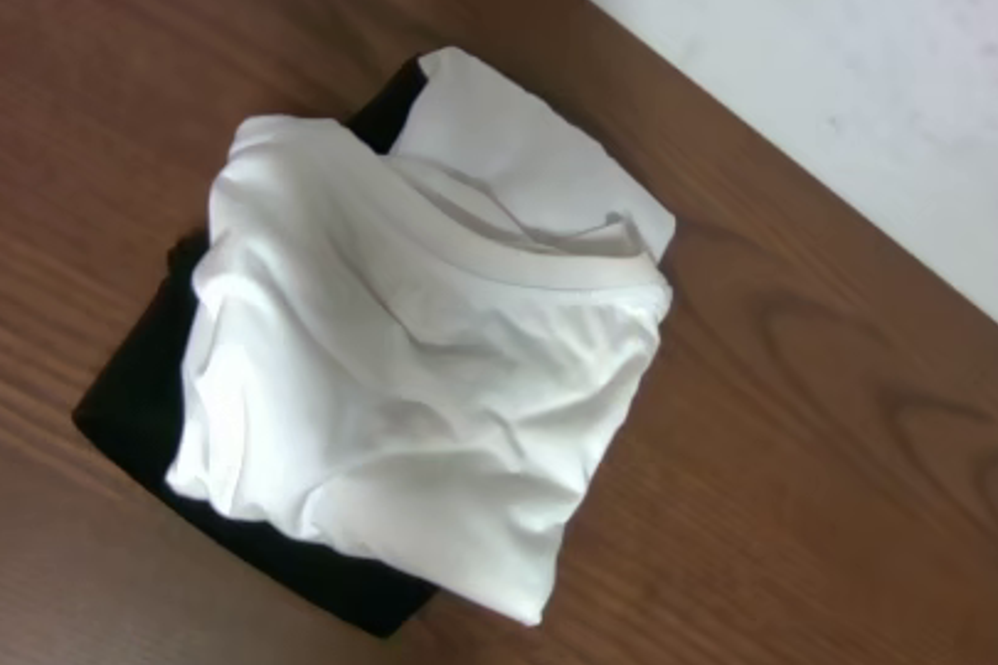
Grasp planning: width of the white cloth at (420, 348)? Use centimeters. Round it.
18cm
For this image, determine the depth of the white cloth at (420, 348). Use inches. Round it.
13in
